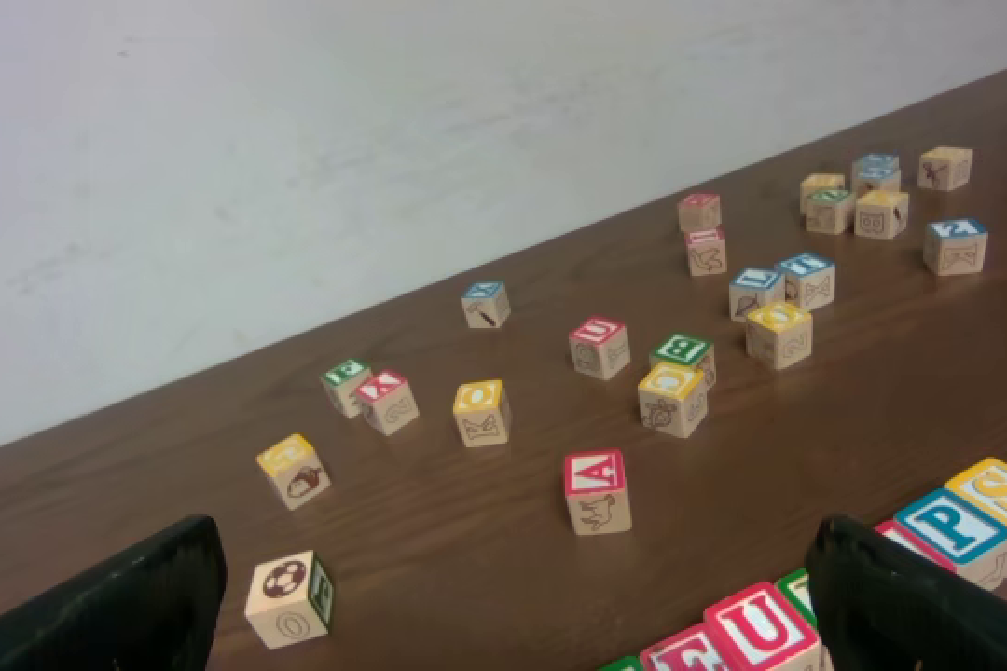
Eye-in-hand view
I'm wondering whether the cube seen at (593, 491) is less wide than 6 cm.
yes
